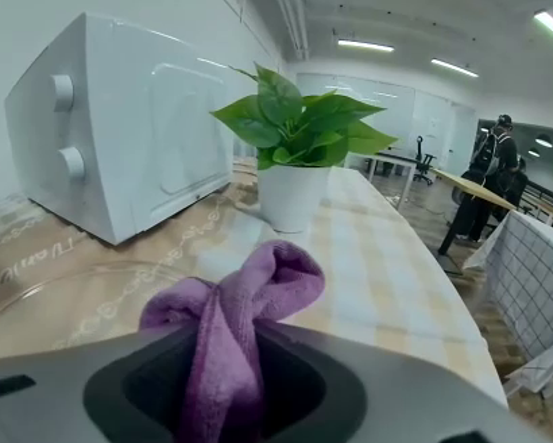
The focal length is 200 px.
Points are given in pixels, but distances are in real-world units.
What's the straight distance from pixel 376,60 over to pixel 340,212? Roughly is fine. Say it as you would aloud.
five hundred seventy-six centimetres
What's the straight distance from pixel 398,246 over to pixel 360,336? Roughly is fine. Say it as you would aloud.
nineteen centimetres
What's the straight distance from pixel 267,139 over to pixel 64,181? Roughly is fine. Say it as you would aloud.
twenty-seven centimetres
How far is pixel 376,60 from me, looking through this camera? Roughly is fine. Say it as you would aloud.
four hundred five centimetres
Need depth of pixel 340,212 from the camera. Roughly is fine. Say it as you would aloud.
thirty-nine centimetres
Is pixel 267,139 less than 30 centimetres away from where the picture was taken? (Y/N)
Y
